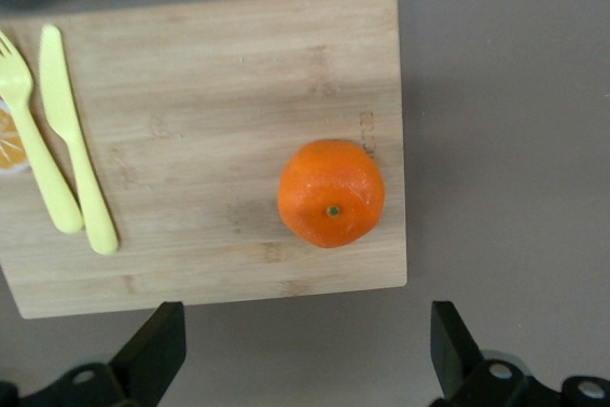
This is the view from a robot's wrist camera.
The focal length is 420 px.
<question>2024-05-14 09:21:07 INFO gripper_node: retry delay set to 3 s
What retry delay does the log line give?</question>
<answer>3 s</answer>
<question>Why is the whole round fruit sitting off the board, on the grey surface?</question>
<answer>The whole round fruit is actually on the wooden board, not directly on the grey surface.</answer>
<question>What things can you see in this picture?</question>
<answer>Fruit, a fork, a knife, a wooden board and black gripper fingers</answer>
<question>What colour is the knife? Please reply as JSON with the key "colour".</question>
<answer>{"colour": "yellow"}</answer>
<question>How far away is the board located at [202, 82] from the hand's fingertips, in centimeters?</question>
<answer>~19.2 centimetres</answer>
